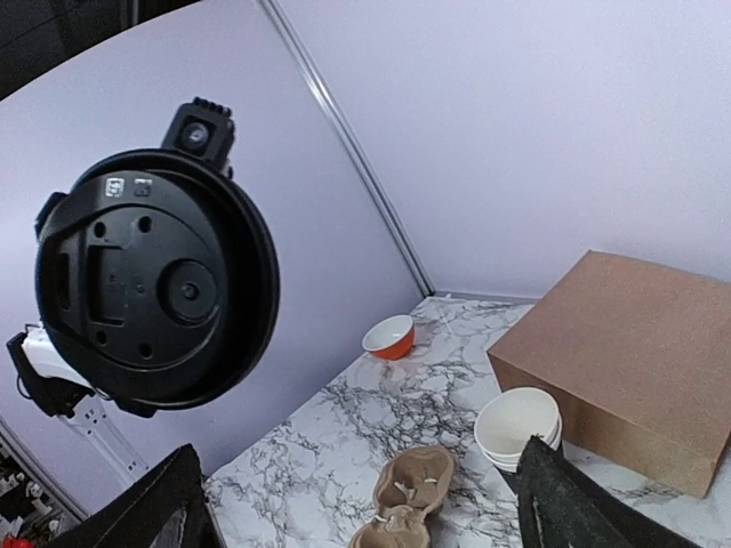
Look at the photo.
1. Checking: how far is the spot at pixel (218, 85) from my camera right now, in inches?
approx. 31 inches
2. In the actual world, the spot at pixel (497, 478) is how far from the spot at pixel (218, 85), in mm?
approx. 910 millimeters
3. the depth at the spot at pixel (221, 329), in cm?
approx. 10 centimeters
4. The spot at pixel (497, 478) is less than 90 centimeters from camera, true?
yes
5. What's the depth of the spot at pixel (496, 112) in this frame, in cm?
approx. 59 centimeters
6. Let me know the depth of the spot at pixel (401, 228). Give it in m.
approx. 0.99 meters
